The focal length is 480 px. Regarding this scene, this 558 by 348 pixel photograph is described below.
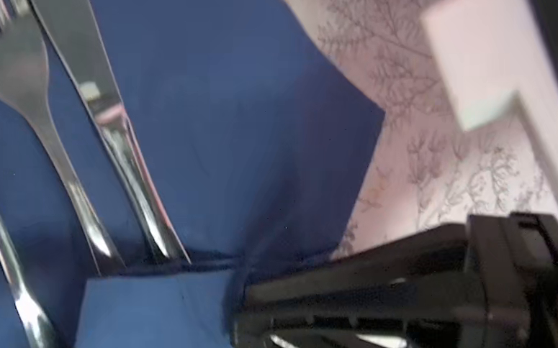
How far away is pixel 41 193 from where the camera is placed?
135 mm

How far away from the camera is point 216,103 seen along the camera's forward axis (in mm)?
176

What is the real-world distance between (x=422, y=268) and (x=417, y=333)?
1.52 inches

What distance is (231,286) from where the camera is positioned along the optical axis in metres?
0.182

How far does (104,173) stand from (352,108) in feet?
0.382

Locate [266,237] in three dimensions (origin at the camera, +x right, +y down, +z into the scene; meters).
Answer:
(-0.006, 0.025, 0.196)

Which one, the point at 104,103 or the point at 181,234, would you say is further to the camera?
the point at 181,234

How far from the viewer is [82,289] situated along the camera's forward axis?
0.145m

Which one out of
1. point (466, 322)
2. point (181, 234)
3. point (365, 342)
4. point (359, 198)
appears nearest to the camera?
point (466, 322)

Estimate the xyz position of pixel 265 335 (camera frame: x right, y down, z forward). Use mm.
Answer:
(-6, 53, 166)

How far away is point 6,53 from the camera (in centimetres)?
12.6

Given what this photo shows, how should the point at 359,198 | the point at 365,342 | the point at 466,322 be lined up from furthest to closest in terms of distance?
the point at 359,198 → the point at 365,342 → the point at 466,322

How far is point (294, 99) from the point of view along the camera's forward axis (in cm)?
20.1

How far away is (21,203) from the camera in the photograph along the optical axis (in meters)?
0.131

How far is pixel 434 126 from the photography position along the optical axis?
268 mm

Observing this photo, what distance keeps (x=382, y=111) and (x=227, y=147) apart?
0.087 metres

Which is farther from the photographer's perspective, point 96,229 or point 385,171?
point 385,171

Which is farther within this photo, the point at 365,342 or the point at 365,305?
the point at 365,342

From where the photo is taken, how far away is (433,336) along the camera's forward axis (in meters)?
0.140

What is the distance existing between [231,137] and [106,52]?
0.055 metres

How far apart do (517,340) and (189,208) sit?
10.2 centimetres

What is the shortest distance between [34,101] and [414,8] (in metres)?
0.180

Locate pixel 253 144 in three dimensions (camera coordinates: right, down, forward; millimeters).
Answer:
(-12, -9, 188)
